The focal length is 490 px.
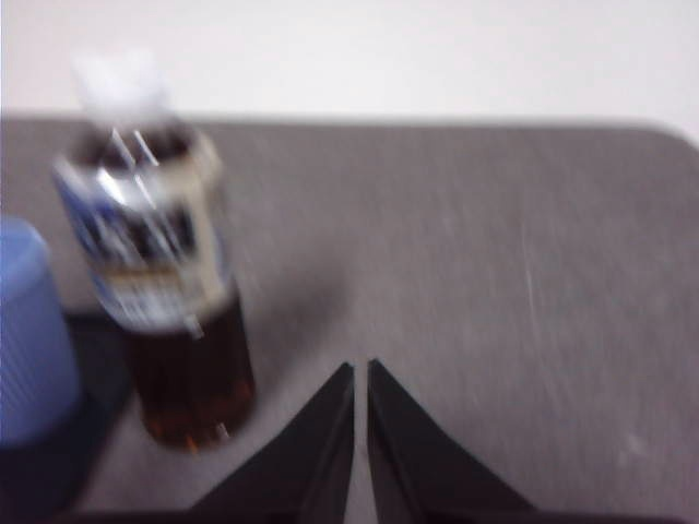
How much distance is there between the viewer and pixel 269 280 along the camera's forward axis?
1.299 ft

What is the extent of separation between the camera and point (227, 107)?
0.684 m

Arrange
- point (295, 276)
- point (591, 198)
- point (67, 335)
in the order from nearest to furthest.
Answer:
point (67, 335) → point (295, 276) → point (591, 198)

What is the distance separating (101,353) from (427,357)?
216 millimetres

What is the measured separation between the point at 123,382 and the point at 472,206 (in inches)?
13.70

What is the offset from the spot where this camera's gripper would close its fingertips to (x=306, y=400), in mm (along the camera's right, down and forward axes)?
(-33, 57, 180)

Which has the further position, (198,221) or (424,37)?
(424,37)

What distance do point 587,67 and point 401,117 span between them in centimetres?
24.5

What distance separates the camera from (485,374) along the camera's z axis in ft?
1.064

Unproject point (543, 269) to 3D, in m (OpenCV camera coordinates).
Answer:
(0.157, 0.007, 0.417)

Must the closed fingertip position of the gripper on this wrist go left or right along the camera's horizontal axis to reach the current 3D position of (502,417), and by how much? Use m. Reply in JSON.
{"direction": "right", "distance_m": 0.086}

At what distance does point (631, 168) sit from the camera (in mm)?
572

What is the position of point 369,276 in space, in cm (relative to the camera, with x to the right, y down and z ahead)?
(0.9, 1.4, 40.4)

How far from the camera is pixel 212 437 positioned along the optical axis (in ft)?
0.890

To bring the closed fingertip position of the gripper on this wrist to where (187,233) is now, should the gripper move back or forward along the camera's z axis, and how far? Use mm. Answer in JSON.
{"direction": "forward", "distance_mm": 73}

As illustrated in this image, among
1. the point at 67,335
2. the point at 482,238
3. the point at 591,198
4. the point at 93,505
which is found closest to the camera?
the point at 93,505

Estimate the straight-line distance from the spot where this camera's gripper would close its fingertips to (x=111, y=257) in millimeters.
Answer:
125

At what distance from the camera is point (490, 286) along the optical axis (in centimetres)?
39.7

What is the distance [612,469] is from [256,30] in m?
0.604

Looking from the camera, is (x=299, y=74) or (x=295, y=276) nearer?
(x=295, y=276)

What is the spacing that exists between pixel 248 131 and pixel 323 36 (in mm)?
155

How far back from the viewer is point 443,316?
0.369 meters

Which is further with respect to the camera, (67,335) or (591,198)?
(591,198)

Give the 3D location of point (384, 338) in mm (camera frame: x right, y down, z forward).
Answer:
(19, 56, 347)

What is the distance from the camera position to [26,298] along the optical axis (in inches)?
9.04

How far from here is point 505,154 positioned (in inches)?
23.62

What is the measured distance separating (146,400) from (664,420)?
0.985 feet
